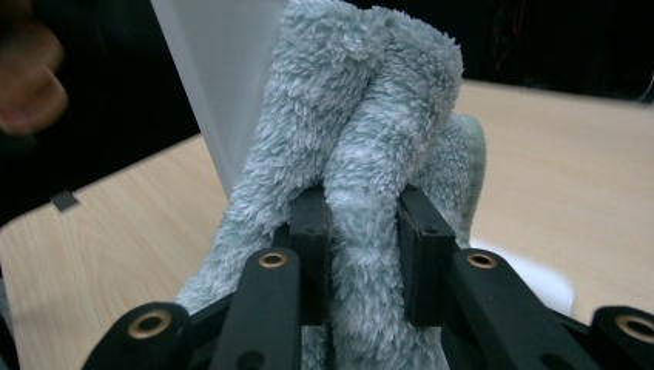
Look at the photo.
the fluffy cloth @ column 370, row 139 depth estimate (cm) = 8.8
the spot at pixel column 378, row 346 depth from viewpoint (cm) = 7.7
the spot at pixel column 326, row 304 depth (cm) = 7.9
